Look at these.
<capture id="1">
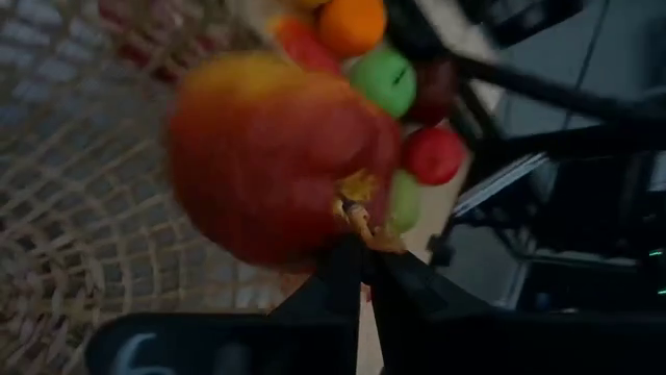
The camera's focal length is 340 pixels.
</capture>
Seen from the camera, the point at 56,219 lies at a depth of 9.8 inches.
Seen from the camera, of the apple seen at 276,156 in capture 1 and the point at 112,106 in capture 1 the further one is the point at 112,106 in capture 1.
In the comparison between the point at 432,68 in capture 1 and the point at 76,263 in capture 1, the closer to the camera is the point at 76,263 in capture 1.
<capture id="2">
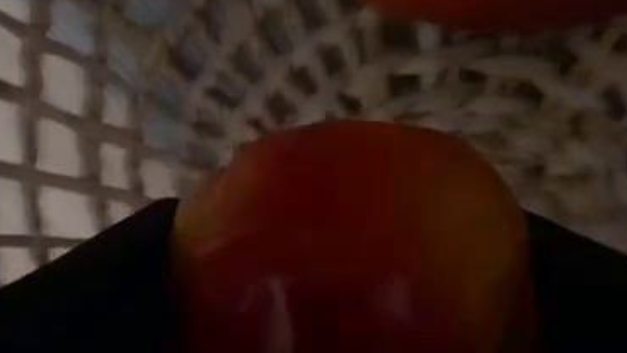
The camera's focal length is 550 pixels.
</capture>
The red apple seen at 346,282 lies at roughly 2.7 inches from the camera.
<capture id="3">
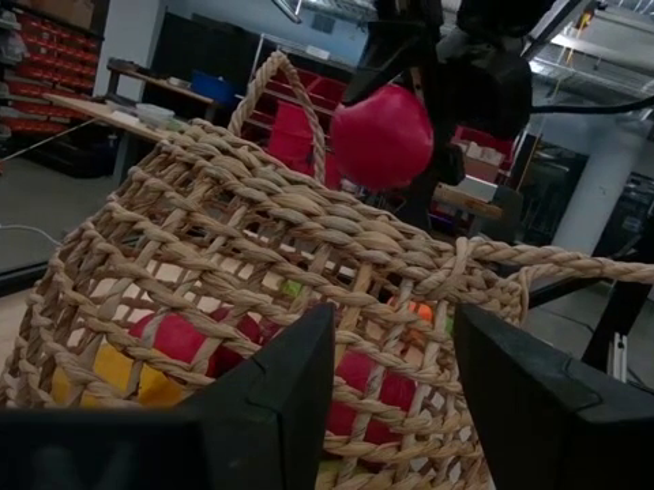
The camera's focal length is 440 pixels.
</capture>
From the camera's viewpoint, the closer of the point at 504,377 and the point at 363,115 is the point at 504,377.
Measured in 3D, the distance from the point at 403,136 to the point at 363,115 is 1.3 inches.
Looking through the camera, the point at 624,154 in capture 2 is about 6.8 inches away.
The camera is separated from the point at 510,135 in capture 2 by 7.0 inches.
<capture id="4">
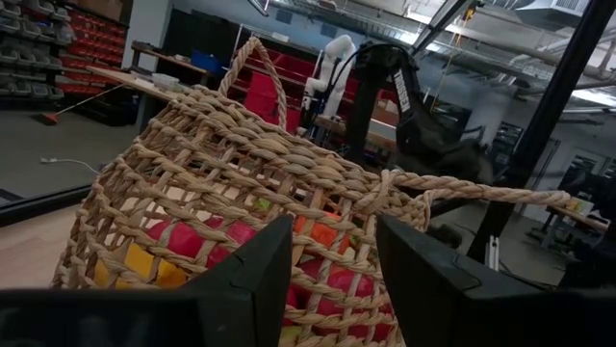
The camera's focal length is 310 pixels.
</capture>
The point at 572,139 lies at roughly 173.8 inches from the camera.
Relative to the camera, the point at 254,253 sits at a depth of 2.9 inches.
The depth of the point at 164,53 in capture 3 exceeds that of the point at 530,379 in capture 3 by 163.8 inches.
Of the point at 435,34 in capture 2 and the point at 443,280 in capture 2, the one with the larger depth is the point at 435,34 in capture 2.
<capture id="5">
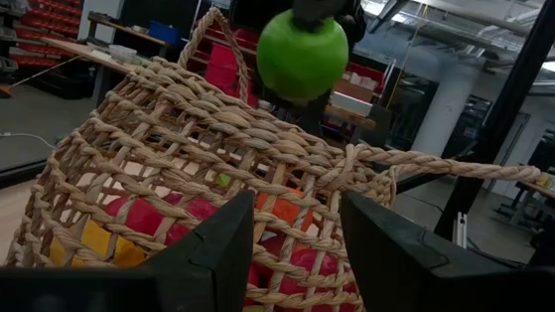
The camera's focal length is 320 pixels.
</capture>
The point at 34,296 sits 1.3 inches from the camera.
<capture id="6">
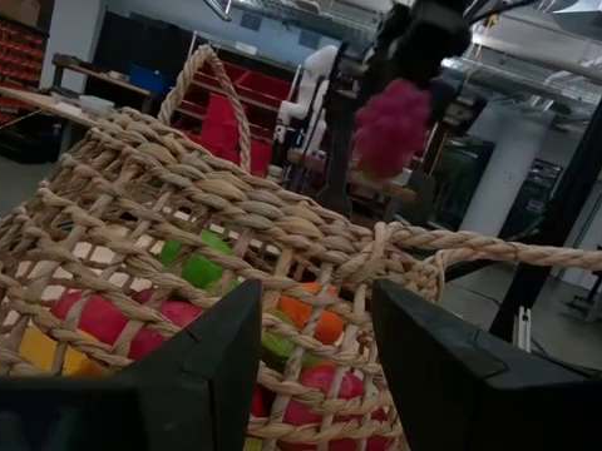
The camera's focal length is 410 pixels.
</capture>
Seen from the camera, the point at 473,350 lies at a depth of 2.7 inches.
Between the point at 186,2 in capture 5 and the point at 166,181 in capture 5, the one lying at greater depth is the point at 186,2 in capture 5.
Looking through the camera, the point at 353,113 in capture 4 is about 28.0 inches away.
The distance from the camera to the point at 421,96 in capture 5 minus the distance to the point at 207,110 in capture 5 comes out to 175.7 inches.
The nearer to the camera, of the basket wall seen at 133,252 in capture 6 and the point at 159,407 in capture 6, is the point at 159,407 in capture 6.
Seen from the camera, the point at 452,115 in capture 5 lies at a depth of 180.5 inches.
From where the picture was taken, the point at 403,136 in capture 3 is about 12.2 inches away.
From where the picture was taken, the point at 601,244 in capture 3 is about 177.8 inches away.
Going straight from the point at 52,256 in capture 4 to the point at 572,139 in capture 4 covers 227.0 inches.
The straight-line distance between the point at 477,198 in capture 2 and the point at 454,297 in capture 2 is 0.6 inches.
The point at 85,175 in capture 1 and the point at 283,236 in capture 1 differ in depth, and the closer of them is the point at 283,236 in capture 1.
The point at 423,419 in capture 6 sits 3.0 inches from the camera.
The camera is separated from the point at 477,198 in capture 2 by 3.1 inches.
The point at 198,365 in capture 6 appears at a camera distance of 2.4 inches.
